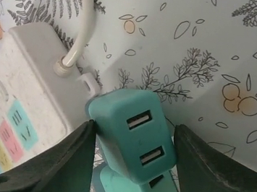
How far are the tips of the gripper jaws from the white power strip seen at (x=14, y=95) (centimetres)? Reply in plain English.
It's 10.3 cm.
